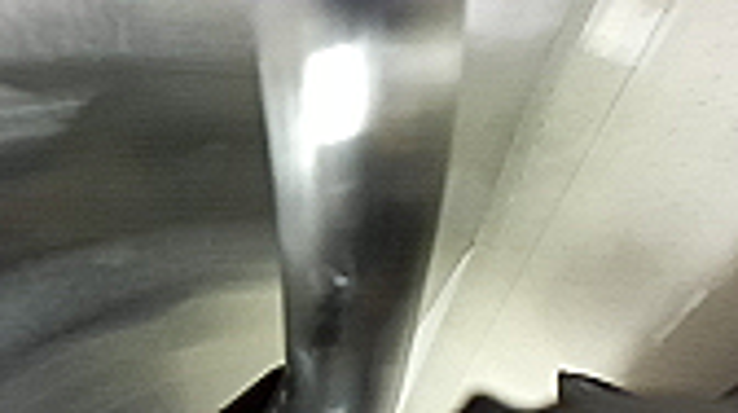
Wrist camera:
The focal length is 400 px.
camera-to-surface at (643, 349) distance: 79.6 centimetres.
range to the surface at (318, 94): 7.3 centimetres.
3D dist the surface at (643, 349) to the surface at (318, 94): 96.6 centimetres.
